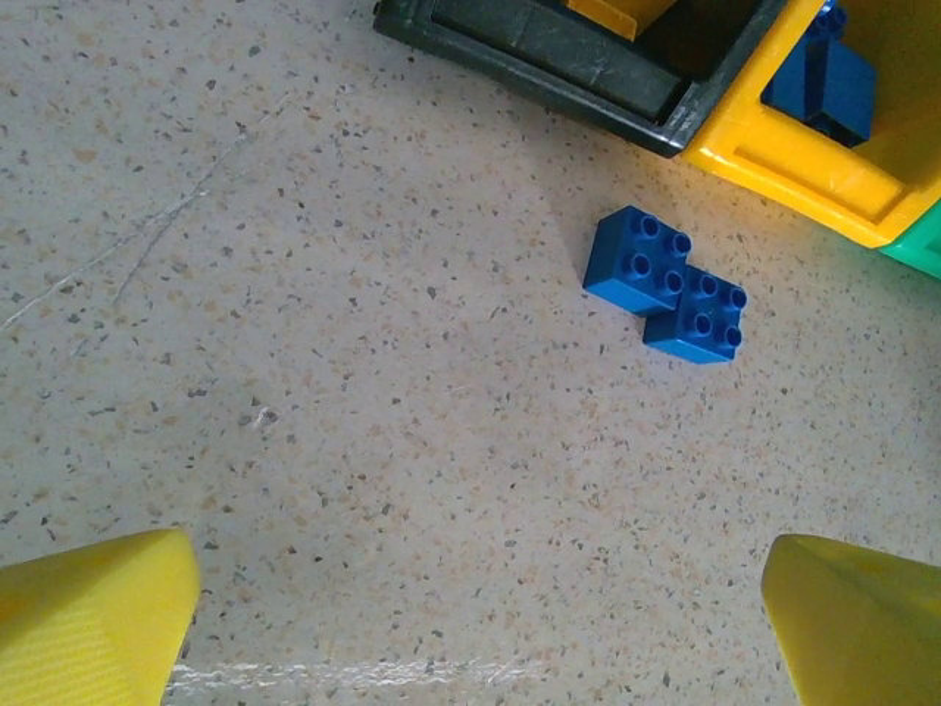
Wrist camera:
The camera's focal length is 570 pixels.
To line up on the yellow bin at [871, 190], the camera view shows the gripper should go up.
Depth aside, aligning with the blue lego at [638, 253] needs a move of 58 millimeters right and 10 millimeters up.
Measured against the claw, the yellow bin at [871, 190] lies right.
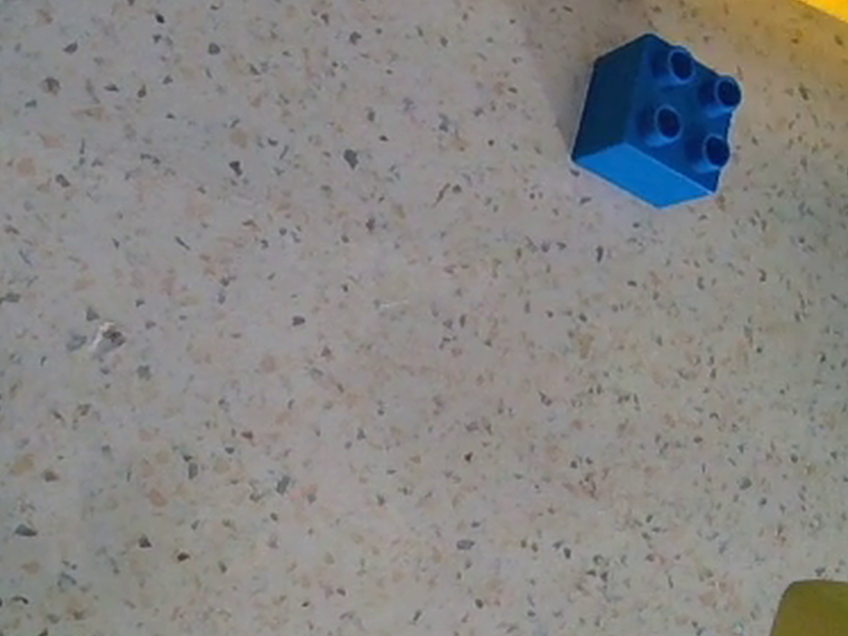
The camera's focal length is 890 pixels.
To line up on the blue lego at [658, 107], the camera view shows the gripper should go up.
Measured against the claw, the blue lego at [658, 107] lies right.
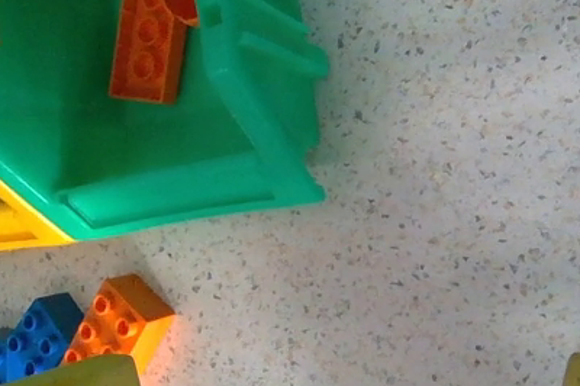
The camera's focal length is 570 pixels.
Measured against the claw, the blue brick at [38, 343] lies left.
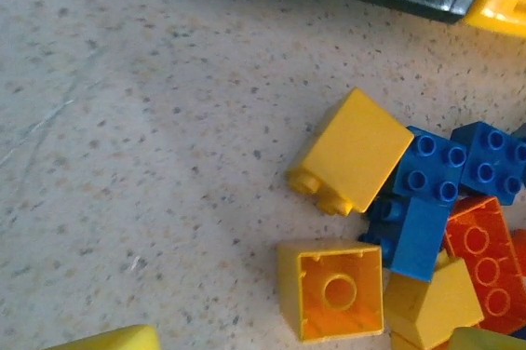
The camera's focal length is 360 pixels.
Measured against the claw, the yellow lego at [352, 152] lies right.
